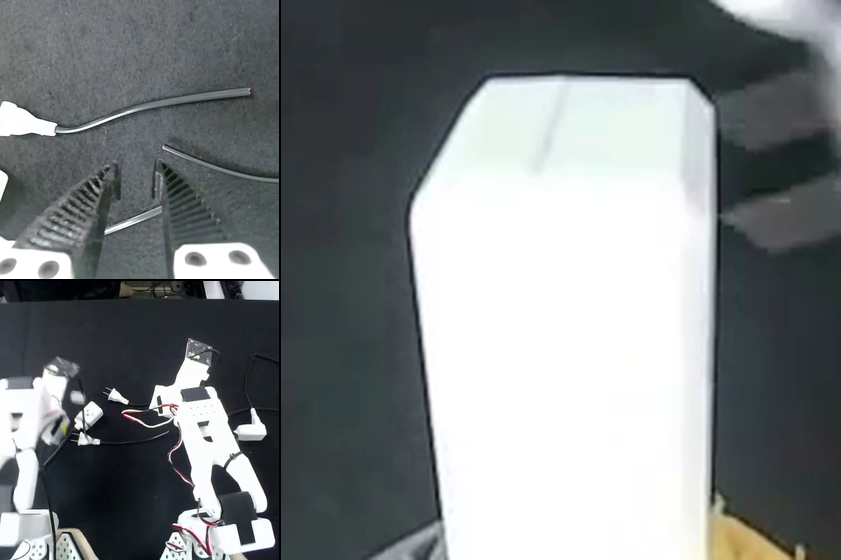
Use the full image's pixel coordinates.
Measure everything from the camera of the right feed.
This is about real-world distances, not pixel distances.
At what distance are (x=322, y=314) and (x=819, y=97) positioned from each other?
0.06 metres

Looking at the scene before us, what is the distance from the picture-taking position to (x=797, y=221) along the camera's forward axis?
0.15 m

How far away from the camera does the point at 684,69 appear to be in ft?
0.47

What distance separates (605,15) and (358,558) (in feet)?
0.26

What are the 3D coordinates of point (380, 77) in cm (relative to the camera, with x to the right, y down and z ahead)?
(-2.0, -2.2, 14.5)

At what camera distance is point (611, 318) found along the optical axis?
100 mm

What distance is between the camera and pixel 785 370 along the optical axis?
15.8 centimetres

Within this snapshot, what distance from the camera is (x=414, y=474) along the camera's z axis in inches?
6.49

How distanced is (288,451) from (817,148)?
0.08 metres

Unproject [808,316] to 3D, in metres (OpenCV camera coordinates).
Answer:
(0.030, 0.004, 0.155)

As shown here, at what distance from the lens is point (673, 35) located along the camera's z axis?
0.14m

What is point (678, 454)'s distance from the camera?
107 millimetres

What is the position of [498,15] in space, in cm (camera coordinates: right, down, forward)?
(-0.7, -2.9, 14.2)

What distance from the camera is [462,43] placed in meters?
0.14

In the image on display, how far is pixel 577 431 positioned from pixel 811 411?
64 millimetres

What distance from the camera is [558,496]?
10.8 cm
